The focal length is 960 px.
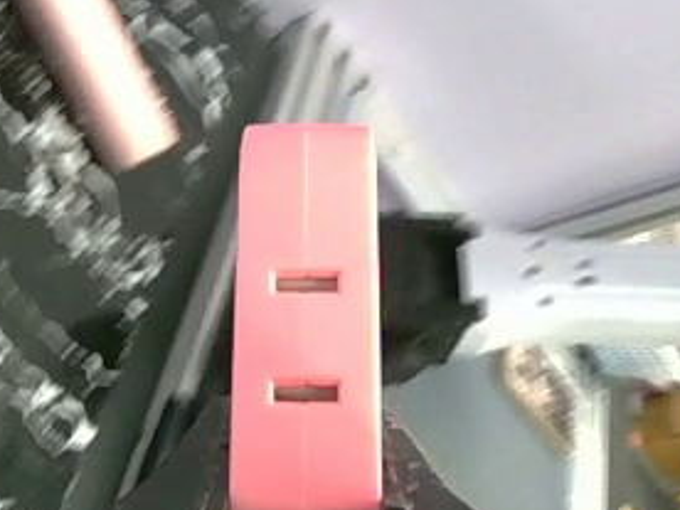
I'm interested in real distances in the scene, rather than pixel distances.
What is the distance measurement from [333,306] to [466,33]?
71.3cm

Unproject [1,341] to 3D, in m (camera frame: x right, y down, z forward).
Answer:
(-0.160, 0.041, 0.448)

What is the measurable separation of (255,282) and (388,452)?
26 mm

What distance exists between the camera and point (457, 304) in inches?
19.67

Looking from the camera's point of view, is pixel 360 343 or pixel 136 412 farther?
pixel 136 412

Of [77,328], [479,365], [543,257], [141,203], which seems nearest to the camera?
[77,328]

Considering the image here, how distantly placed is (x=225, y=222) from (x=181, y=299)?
70 millimetres

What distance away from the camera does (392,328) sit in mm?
490

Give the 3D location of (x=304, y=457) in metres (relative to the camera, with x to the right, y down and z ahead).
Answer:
(-0.004, 0.022, 0.105)

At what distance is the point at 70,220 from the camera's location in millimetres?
508

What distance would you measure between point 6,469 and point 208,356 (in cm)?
15.4

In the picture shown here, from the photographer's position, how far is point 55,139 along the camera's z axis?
0.514 m

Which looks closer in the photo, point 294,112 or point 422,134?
point 294,112

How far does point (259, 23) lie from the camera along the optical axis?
0.722 meters

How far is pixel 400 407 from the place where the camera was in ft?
2.398

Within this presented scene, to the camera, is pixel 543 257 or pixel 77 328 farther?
pixel 543 257

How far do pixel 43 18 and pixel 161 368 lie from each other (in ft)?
0.655

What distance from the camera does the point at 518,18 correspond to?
0.775 metres

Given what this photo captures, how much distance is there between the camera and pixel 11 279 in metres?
0.464

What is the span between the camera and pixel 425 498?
0.099m

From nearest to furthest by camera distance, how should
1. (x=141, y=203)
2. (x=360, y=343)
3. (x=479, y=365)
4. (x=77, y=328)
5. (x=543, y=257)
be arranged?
(x=360, y=343)
(x=77, y=328)
(x=543, y=257)
(x=141, y=203)
(x=479, y=365)

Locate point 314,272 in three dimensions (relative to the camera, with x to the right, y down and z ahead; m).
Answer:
(-0.003, 0.002, 0.113)

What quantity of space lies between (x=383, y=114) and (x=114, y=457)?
1.470 ft
